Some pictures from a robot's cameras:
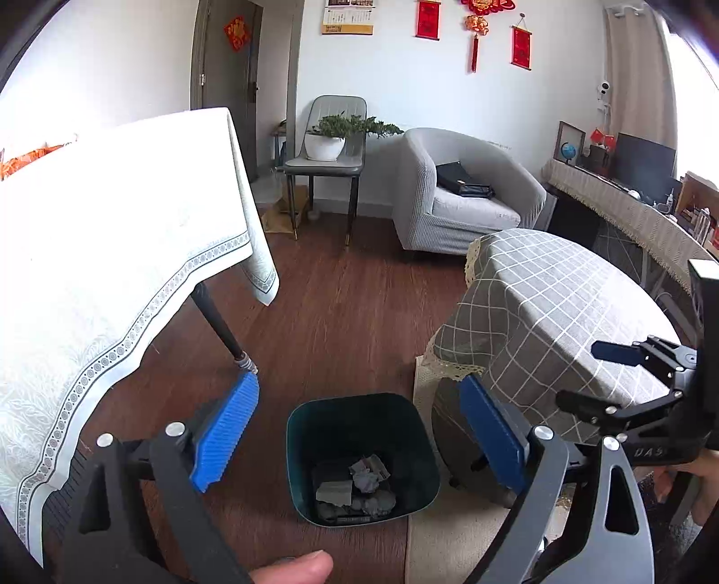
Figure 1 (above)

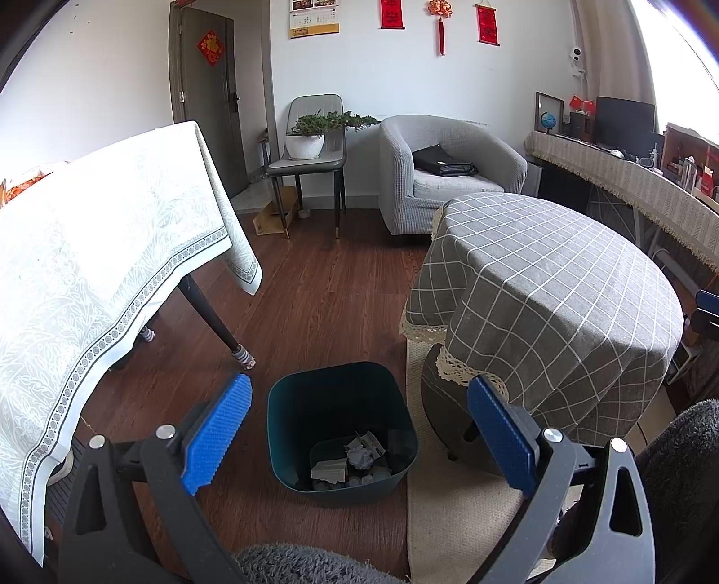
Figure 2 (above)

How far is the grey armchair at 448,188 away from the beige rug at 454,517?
121.9cm

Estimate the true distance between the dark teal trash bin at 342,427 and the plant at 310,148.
135.0cm

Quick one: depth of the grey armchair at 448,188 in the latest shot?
113.6cm

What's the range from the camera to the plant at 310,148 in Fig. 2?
133.4cm

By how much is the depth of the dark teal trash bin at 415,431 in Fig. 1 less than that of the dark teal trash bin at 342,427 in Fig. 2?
17.5cm

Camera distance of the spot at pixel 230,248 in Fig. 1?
44.8cm

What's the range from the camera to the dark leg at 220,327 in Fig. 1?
62.7cm

